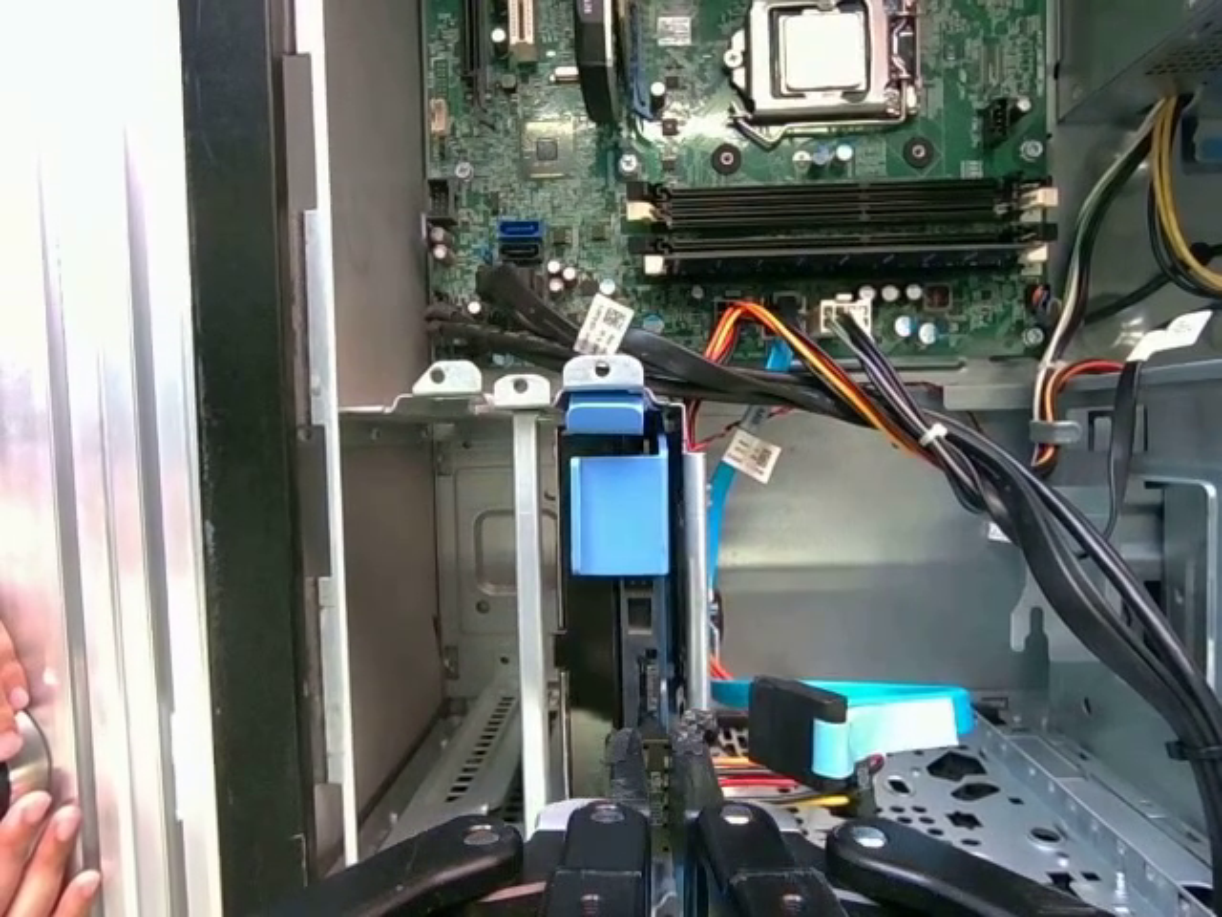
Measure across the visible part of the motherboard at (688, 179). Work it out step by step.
Real span: about 23.8 cm
Opposite edges: (430, 179), (1047, 179)
Span in the image = 1047 - 430 = 617 px
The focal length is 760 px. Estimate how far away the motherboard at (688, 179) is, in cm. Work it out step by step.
Distance = focal length * real span / span in the image = 760 * 23.8 / 617 = 29.3 cm
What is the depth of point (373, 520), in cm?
24.2
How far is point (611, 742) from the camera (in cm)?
16.5
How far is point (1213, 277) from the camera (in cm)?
25.9
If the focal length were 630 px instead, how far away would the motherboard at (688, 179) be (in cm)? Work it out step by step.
Distance = focal length * real span / span in the image = 630 * 23.8 / 617 = 24.3 cm
